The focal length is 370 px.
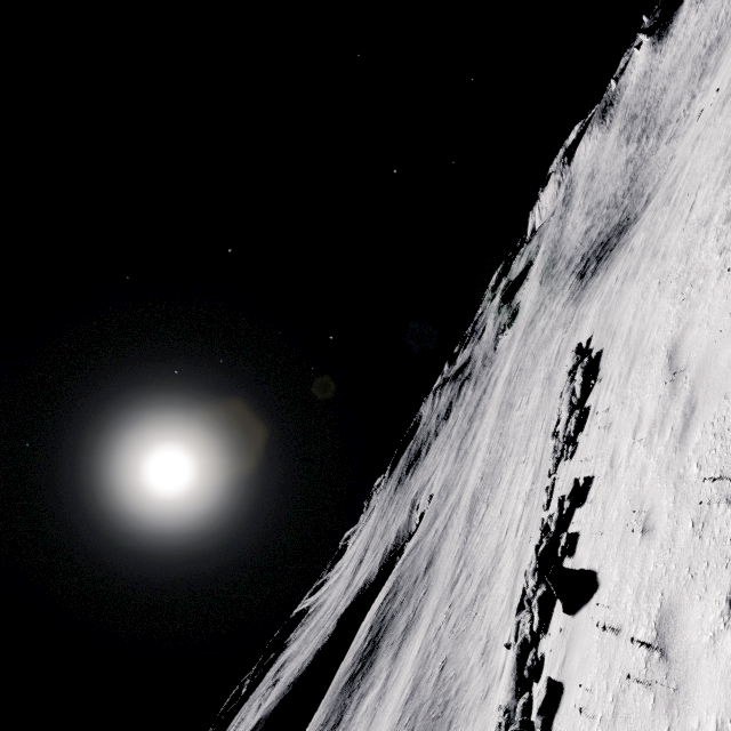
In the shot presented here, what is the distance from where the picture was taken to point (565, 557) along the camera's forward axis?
7.55m

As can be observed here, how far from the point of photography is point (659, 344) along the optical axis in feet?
20.5

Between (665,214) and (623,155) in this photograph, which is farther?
(623,155)

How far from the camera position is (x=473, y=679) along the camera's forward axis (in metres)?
18.6

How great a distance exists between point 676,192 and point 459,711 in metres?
24.3

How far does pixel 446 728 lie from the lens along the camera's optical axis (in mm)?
18656

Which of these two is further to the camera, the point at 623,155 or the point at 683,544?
the point at 623,155

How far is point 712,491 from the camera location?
303cm

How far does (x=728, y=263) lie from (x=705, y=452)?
286cm

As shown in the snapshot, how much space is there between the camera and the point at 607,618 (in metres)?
4.33

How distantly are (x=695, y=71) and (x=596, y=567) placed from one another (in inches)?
2785

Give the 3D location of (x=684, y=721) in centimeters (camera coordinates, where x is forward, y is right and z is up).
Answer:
(239, 209, -233)

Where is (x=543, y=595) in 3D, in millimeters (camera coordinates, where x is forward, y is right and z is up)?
(7453, 3622, -4693)

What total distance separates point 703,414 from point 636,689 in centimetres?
259

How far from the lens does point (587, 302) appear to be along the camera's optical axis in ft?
85.0

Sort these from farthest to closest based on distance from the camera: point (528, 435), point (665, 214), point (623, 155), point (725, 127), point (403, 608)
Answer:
point (623, 155) > point (403, 608) > point (528, 435) > point (665, 214) > point (725, 127)

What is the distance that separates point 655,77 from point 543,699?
102037mm

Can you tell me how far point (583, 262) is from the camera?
162 feet

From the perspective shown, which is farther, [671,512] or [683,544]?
[671,512]

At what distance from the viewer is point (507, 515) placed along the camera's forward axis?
2611 centimetres

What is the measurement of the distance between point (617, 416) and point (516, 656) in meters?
5.81

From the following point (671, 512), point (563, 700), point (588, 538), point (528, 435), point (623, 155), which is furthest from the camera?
point (623, 155)

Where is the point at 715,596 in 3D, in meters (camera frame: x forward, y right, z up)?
(2.52, 2.41, -1.59)
